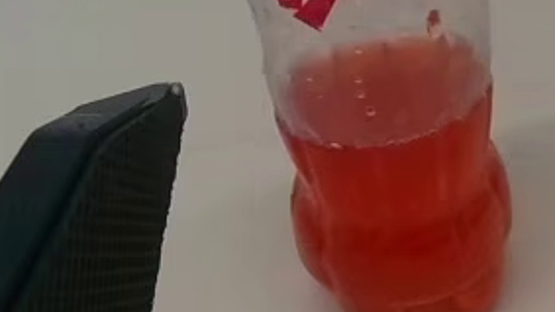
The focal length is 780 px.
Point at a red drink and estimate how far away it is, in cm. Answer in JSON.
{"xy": [401, 185], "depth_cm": 18.8}
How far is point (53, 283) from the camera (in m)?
0.064
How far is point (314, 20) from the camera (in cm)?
17.1
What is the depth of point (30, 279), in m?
0.061
